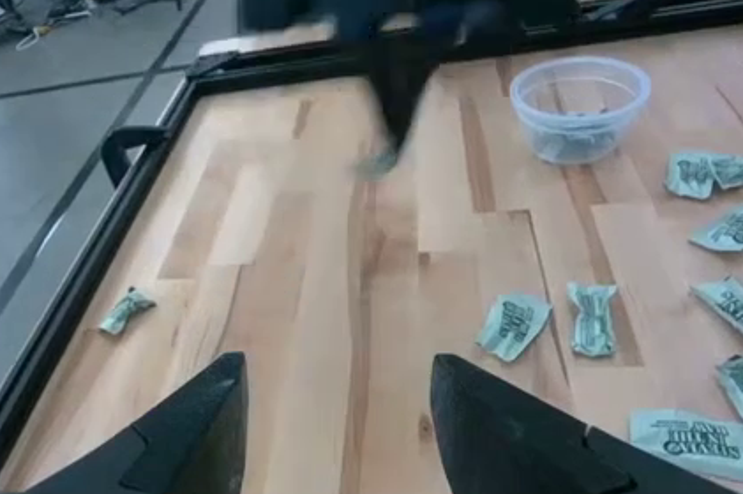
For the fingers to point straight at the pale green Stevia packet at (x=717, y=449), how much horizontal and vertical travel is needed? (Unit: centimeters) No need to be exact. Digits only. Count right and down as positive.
[+21, +12]
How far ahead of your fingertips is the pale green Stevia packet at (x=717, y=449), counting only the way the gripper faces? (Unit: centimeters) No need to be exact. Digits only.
14
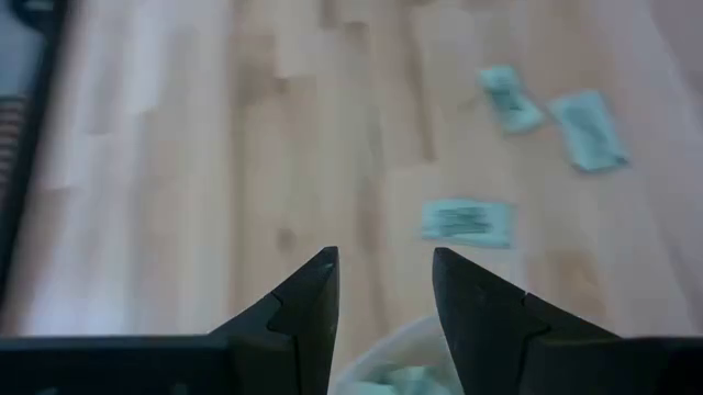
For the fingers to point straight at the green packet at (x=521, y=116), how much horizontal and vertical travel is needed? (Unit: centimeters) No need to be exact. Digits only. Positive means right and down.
[+11, -2]
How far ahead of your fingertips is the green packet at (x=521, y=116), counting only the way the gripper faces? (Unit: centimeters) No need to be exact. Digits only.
17
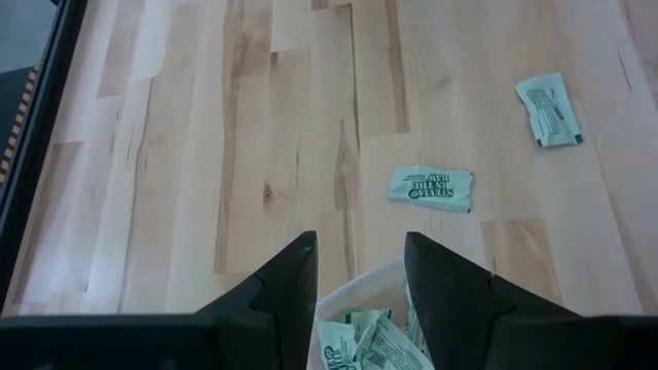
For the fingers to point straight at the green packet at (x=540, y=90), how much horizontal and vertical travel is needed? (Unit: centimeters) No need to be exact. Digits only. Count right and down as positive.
[+15, -4]
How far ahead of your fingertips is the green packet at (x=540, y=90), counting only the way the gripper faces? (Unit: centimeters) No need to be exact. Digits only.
18
